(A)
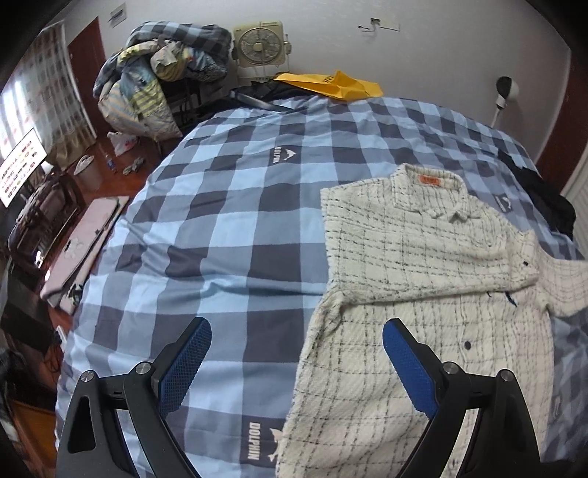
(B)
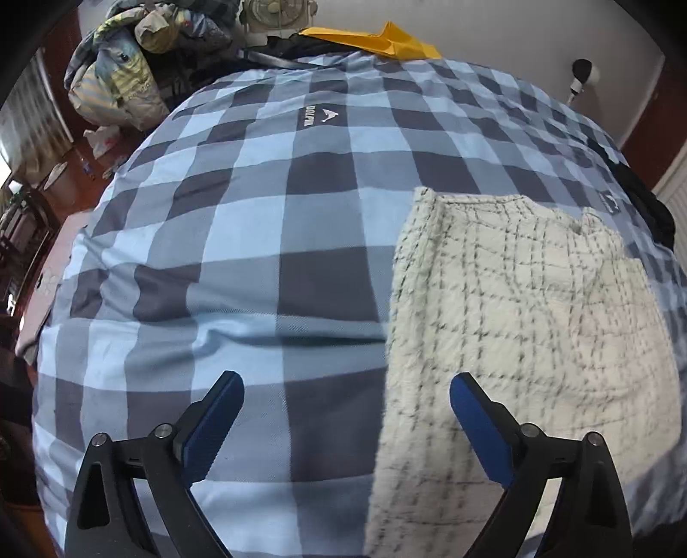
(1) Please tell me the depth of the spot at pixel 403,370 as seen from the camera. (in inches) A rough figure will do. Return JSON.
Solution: {"value_in": 7}
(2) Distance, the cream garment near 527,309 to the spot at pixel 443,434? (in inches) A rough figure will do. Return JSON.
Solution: {"value_in": 5}
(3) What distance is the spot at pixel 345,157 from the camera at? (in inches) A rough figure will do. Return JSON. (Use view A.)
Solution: {"value_in": 19}
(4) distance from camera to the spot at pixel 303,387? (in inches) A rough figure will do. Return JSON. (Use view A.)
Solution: {"value_in": 9}
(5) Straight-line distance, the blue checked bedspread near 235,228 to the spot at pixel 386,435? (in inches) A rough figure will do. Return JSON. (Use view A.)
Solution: {"value_in": 15}
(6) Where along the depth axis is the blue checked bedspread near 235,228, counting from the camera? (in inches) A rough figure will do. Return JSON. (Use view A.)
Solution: {"value_in": 15}
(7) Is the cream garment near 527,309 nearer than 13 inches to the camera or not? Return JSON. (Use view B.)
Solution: {"value": true}
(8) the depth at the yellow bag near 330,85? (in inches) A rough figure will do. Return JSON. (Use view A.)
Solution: {"value_in": 25}
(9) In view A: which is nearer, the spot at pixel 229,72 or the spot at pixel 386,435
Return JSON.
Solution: {"value": "spot at pixel 386,435"}
